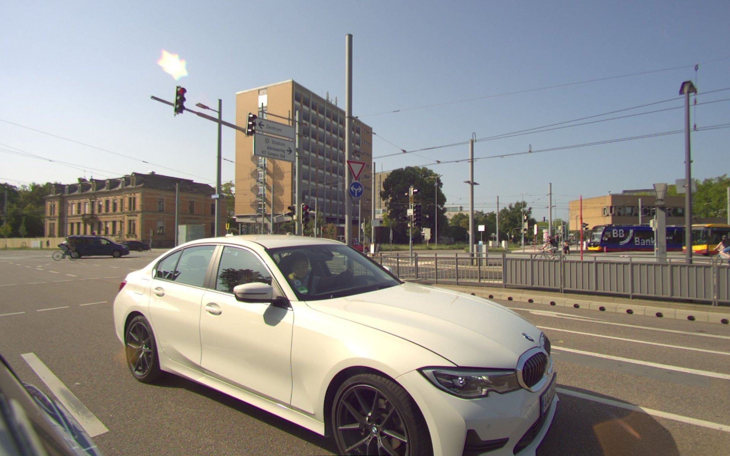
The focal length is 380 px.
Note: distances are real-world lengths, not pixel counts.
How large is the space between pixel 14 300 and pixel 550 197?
4109 cm

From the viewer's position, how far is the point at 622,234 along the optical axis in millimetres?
46116

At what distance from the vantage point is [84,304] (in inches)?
328

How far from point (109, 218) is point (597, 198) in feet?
283

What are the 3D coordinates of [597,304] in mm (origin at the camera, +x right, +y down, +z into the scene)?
(5263, 1668, 8391)

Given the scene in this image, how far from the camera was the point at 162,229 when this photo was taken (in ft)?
239

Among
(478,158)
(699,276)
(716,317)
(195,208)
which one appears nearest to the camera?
(716,317)

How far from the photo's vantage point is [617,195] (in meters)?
53.0

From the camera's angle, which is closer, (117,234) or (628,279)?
(628,279)

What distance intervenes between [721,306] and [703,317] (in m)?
0.61

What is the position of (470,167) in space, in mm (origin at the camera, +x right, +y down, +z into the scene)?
(6535, -3411, 22382)

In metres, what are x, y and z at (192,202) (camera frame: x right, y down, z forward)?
(-34.17, -4.89, 77.94)

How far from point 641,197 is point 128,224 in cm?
8474

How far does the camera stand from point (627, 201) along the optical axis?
2095 inches

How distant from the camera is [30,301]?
884cm

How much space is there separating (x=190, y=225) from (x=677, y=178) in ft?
263

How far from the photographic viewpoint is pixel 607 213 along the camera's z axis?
176 feet

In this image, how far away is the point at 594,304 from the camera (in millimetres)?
8473

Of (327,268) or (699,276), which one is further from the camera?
(699,276)

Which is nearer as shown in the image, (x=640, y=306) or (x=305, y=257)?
(x=305, y=257)

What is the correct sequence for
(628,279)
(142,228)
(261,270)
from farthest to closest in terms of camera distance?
(142,228), (628,279), (261,270)

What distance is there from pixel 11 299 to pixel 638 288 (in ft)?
48.0

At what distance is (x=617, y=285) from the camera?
877 centimetres
